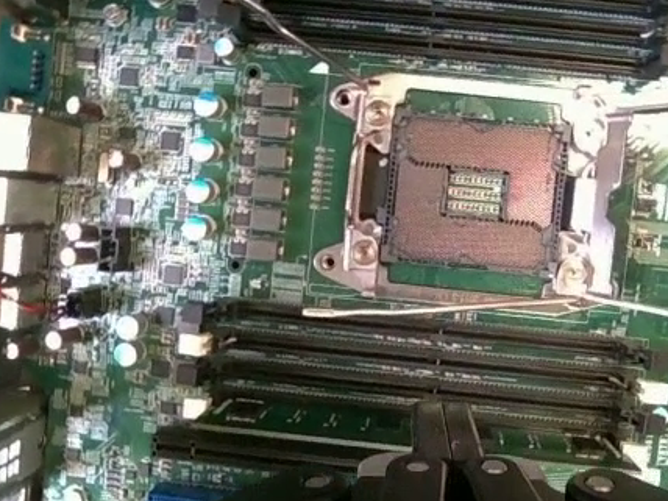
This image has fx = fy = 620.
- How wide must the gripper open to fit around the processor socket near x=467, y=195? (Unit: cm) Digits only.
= 5.8
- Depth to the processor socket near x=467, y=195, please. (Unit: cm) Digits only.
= 20.7
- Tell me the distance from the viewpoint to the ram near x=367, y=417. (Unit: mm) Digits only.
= 209
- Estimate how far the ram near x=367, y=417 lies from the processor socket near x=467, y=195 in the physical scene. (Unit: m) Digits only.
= 0.082
